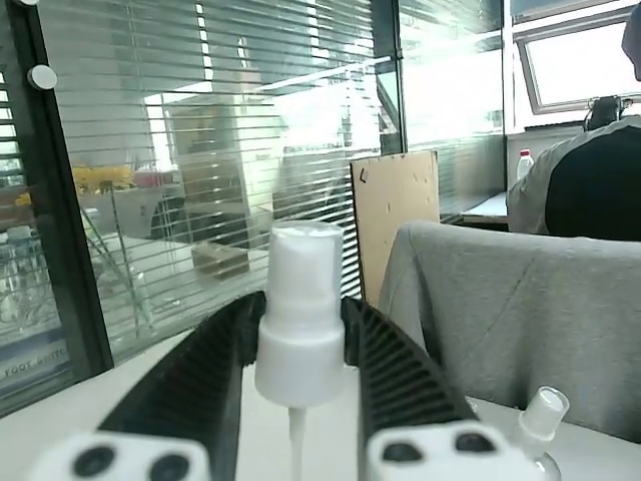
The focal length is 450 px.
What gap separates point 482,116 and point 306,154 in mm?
926

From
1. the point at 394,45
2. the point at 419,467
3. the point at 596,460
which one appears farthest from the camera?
the point at 394,45

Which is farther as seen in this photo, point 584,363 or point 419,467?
point 584,363

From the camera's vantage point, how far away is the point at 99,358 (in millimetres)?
664

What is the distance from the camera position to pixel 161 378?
93mm

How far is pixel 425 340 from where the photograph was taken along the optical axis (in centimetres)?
56.4

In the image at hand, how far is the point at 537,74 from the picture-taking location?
6.401 feet

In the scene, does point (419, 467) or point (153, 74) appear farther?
point (153, 74)

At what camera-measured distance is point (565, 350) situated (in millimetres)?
442

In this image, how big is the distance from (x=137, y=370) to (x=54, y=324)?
0.423ft

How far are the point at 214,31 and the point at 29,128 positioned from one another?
350 millimetres

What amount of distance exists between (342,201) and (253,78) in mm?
345

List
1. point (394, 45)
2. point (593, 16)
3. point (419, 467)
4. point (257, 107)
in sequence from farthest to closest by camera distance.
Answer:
point (593, 16) → point (394, 45) → point (257, 107) → point (419, 467)

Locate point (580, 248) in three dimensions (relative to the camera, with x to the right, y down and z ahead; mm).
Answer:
(232, 7, 420)

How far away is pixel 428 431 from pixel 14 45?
0.679m

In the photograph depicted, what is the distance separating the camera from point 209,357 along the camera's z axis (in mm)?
101

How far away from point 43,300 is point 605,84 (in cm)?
204.3

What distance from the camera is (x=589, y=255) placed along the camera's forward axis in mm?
410

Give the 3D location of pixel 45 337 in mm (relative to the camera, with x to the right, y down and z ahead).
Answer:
(-386, 131, 616)

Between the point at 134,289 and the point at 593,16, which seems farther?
the point at 593,16

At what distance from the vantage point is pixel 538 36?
1.850 metres

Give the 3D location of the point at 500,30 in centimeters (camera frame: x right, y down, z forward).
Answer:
(62.9, -77.4, 166.9)

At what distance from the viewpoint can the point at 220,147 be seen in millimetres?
803
